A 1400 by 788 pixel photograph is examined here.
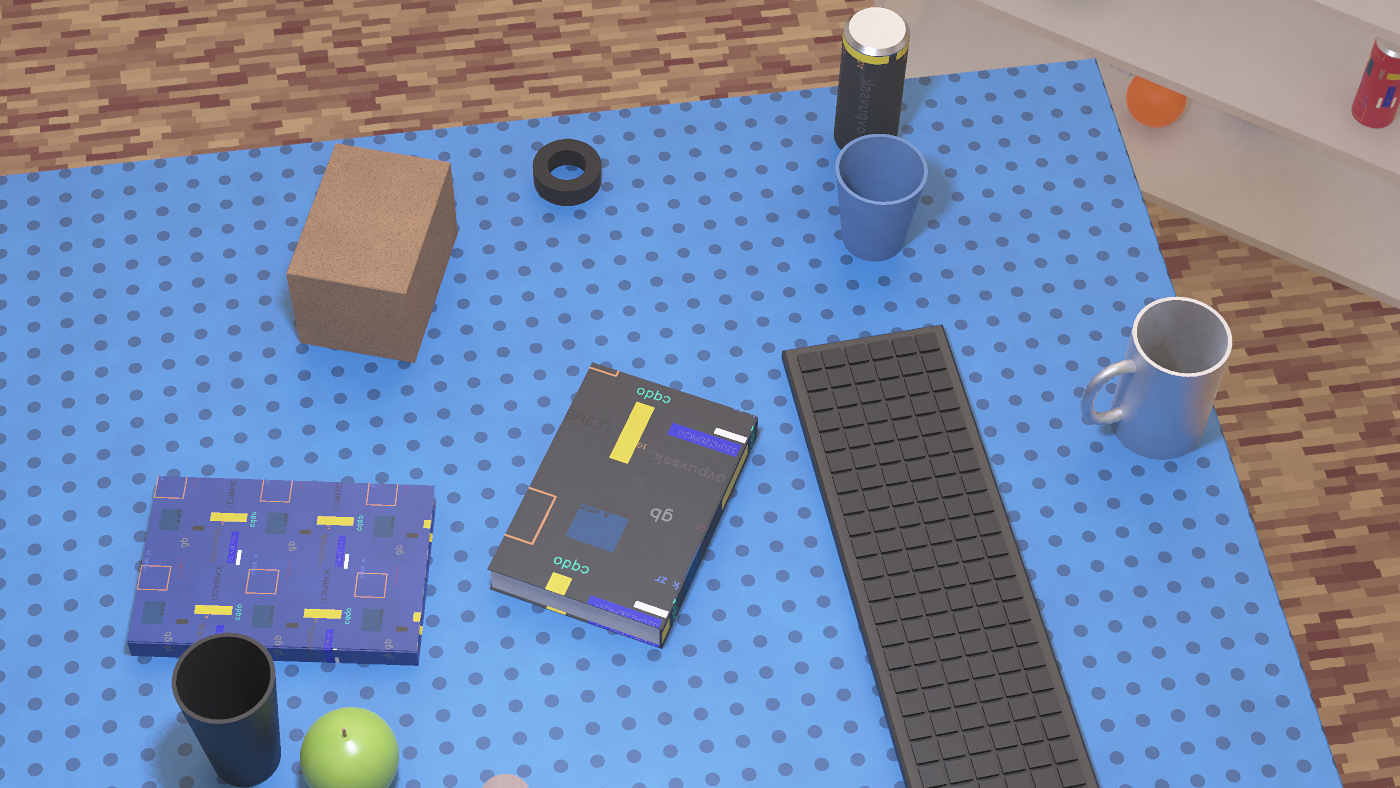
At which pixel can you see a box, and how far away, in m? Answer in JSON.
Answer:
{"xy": [373, 252], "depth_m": 1.849}

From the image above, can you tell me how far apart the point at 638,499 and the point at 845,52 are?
41.1cm

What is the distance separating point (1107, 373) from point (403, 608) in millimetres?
542

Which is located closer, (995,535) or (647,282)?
(995,535)

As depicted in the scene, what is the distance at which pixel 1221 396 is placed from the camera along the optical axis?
9.971 ft

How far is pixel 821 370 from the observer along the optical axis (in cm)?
188.7

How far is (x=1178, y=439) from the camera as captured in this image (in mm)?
1840

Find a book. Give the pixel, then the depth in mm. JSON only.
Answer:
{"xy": [286, 568], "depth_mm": 1769}

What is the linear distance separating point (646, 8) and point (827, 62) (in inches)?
10.58

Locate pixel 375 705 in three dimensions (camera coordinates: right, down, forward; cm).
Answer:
(-23.0, 22.1, 172.9)

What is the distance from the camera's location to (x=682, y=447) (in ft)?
5.990

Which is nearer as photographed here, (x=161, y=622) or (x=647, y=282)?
(x=161, y=622)

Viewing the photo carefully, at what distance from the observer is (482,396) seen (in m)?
1.884

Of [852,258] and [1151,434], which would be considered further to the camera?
[852,258]

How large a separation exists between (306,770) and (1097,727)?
555 millimetres

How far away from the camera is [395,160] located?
1902 mm

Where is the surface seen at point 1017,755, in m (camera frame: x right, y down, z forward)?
(0.221, 0.252, 1.697)

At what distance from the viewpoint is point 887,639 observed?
1.748m

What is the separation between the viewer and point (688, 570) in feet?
5.792
